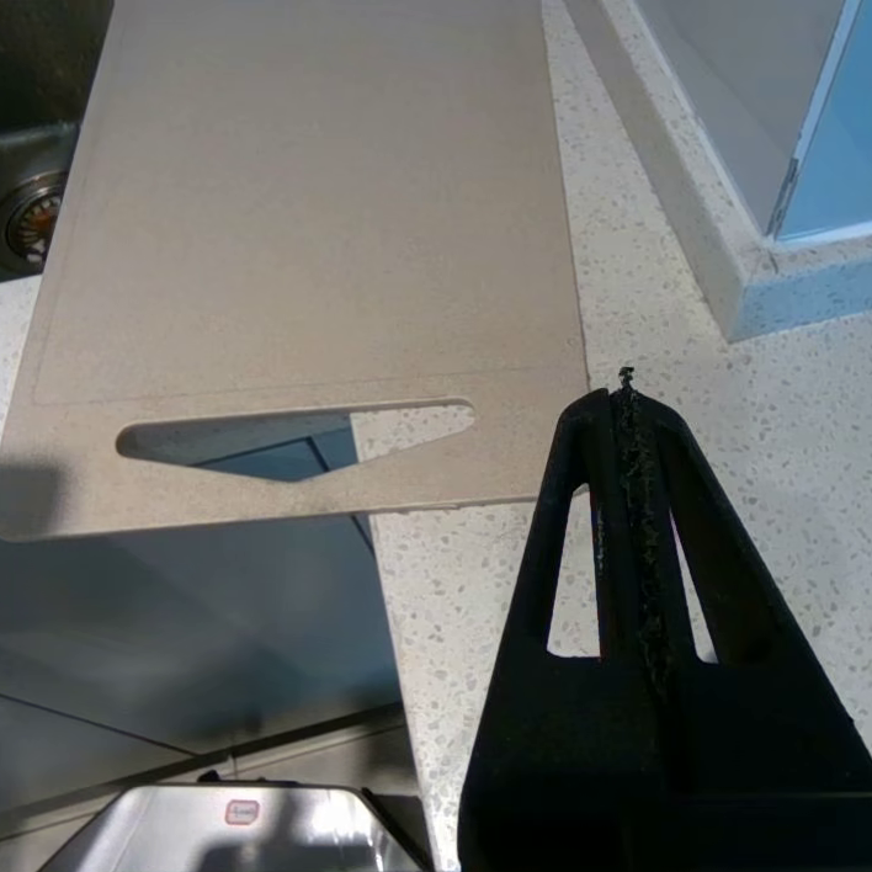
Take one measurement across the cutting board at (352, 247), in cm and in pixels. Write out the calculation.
True size ≈ 24.5 cm
Endpoints: (45, 271), (567, 231)
Apparent size = √((567 − 45)² + (271 − 231)²) = 524 px
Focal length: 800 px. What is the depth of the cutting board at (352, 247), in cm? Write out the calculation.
Distance from the camera = focal length × true size ÷ apparent size = 800 × 24.5 ÷ 524 = 37.4 cm
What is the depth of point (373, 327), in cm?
35.3
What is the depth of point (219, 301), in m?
0.362
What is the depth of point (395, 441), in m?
0.333
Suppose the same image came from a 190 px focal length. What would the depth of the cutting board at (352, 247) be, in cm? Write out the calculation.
Distance from the camera = focal length × true size ÷ apparent size = 190 × 24.5 ÷ 524 = 8.9 cm
